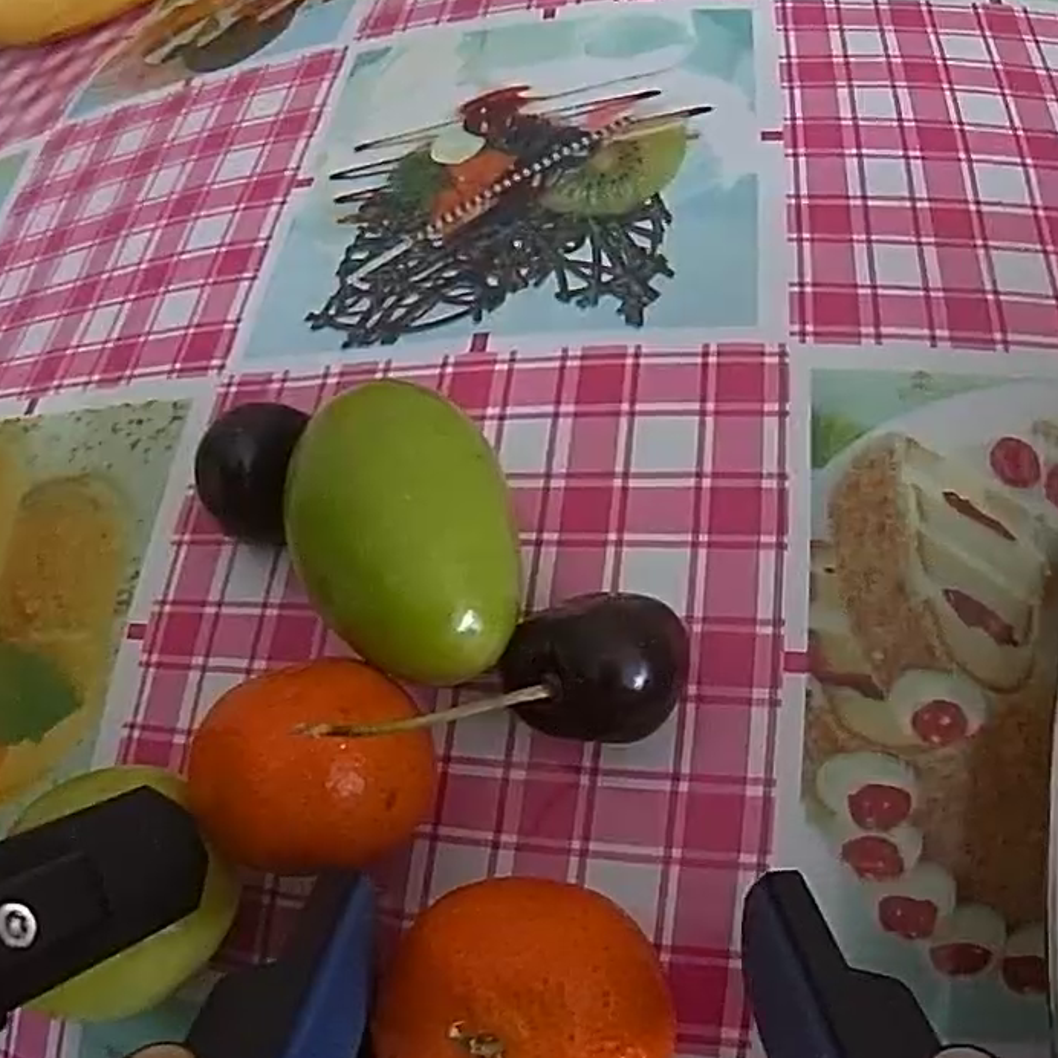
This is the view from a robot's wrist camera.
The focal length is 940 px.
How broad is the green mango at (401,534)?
approx. 3.4 cm
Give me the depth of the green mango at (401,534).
approx. 13.2 cm
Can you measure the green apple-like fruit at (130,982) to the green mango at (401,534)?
approx. 8.0 cm
